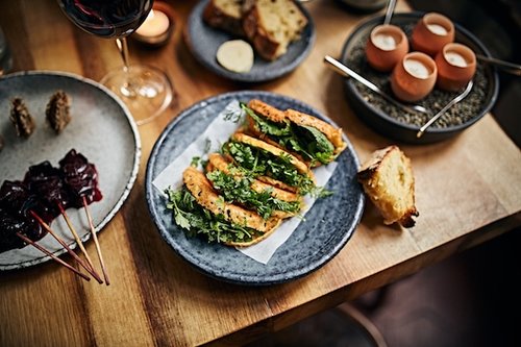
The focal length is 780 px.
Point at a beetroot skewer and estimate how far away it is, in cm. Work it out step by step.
Location: (83, 192)
Opposite edges: (72, 150), (108, 283)
Size in pixels = √((108 - 72)² + (283 - 150)²) = 138 px
Physical size ≈ 14.7 cm
Distance from the camera = focal length · physical size / size in pixels = 780 · 14.7 / 138 = 83.1 cm
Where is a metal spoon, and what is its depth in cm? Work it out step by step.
Location: (373, 87)
Opposite edges: (324, 58), (430, 115)
Size in pixels = √((430 - 324)² + (115 - 58)²) = 120 px
Physical size ≈ 14.2 cm
Distance from the camera = focal length · physical size / size in pixels = 780 · 14.2 / 120 = 92.3 cm
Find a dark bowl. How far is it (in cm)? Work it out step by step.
Location: (435, 100)
Opposite edges: (341, 58), (491, 106)
Size in pixels = √((491 - 341)² + (106 - 58)²) = 157 px
Physical size ≈ 18.5 cm
Distance from the camera = focal length · physical size / size in pixels = 780 · 18.5 / 157 = 91.9 cm
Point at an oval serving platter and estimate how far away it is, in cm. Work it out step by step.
Location: (303, 239)
Opposite edges: (151, 157), (345, 243)
Size in pixels = √((345 - 151)² + (243 - 157)²) = 212 px
Physical size ≈ 21.9 cm
Distance from the camera = focal length · physical size / size in pixels = 780 · 21.9 / 212 = 80.6 cm
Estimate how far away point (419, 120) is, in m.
0.910
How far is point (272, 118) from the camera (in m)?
0.843
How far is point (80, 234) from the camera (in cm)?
80.9
